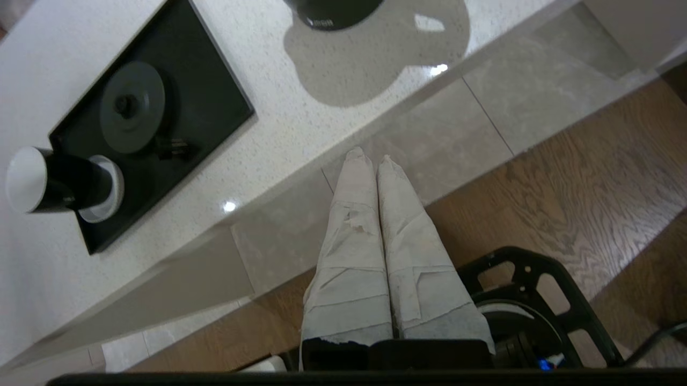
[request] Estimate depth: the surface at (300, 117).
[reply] 39.1 centimeters.
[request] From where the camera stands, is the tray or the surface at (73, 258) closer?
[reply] The tray.
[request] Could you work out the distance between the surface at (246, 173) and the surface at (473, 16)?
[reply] 29.6 centimeters.
